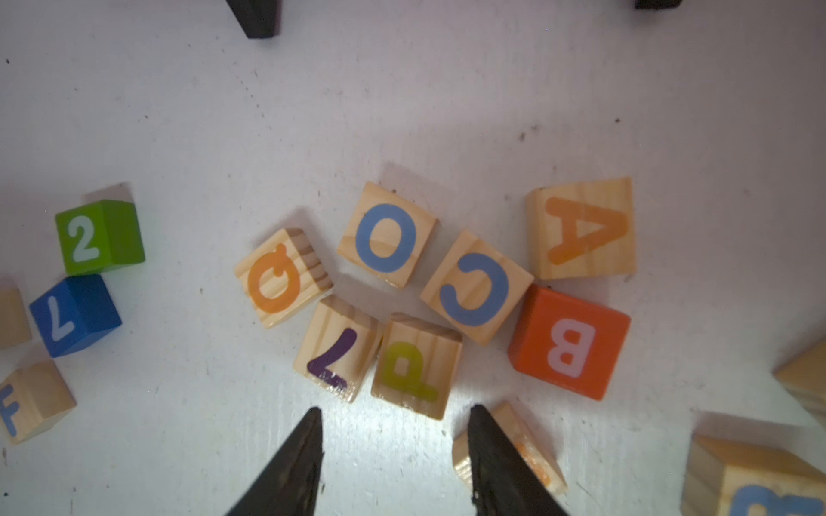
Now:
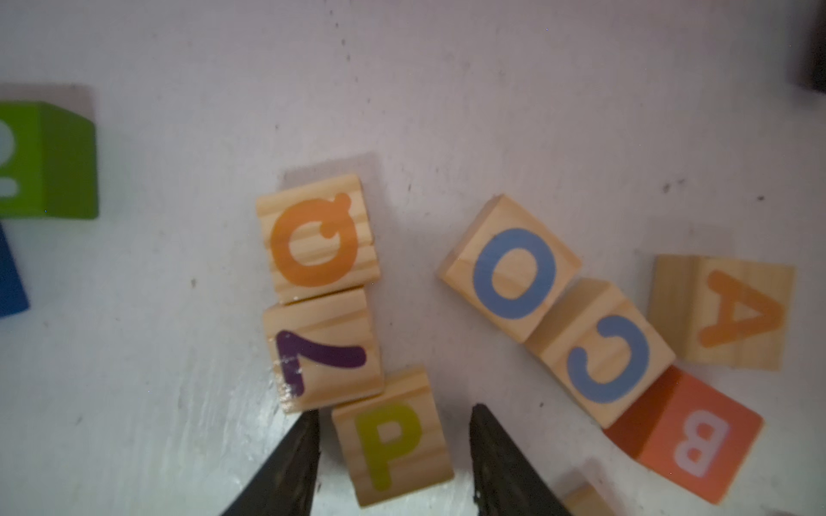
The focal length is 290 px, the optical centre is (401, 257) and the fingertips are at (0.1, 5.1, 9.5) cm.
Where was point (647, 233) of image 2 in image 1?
[512, 179]
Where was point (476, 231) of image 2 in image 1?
[355, 213]
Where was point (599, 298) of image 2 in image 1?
[456, 242]
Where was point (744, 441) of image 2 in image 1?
[615, 340]
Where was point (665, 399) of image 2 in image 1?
[529, 314]
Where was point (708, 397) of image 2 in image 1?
[568, 306]
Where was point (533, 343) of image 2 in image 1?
[415, 289]
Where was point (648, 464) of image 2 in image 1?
[527, 371]
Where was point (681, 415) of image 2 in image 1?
[546, 326]
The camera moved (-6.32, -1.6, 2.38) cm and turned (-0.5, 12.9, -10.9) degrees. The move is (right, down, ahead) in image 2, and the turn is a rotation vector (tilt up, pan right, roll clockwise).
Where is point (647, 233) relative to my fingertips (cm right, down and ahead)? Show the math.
In image 1: (512, 179)
Lens distortion: small
With the camera's turn undone = (512, 179) rotated by (0.5, -12.9, 10.9) degrees = (454, 196)
Disparity in x = 454 - 647 = -193 px
Pixels from centre = 454 - 401 = 53 px
Depth = (focal length * move right - pixels from centre * move ahead) / disparity = (290 * (-6.32) - 53 * 2.38) / (-193) = (-1832.8 - 126.14) / (-193) = -1958.94 / (-193) = 10.1 cm
Right of the camera = (x - centre x) * depth / focal length = (647 - 401) * 10.1 / 290 = 8.6 cm
Down from the camera = (y - centre y) * depth / focal length = (233 - 257) * 10.1 / 290 = -0.8 cm
Offset = (right, down, depth) - fingertips = (8.6, -0.8, 10.1) - (0.1, 5.1, 9.5) = (8.5, -5.9, 0.6) cm
Would closing now pinch that exact spot? no
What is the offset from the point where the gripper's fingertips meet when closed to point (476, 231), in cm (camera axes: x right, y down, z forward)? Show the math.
In image 1: (355, 213)
Lens distortion: small
With the camera's turn undone = (355, 213) rotated by (0.5, -12.9, 10.9) degrees = (295, 193)
Disparity in x = 295 - 476 = -181 px
Pixels from centre = 295 - 401 = -106 px
Depth = (focal length * move right - pixels from centre * move ahead) / disparity = (290 * (-6.32) - (-106) * 2.38) / (-181) = (-1832.8 - (-252.28)) / (-181) = -1580.52 / (-181) = 8.7 cm
Right of the camera = (x - centre x) * depth / focal length = (476 - 401) * 8.7 / 290 = 2.2 cm
Down from the camera = (y - centre y) * depth / focal length = (231 - 257) * 8.7 / 290 = -0.8 cm
Offset = (right, down, depth) - fingertips = (2.2, -0.8, 8.7) - (0.1, 5.1, 9.5) = (2.1, -5.9, -0.8) cm
Would closing now pinch that exact spot? no
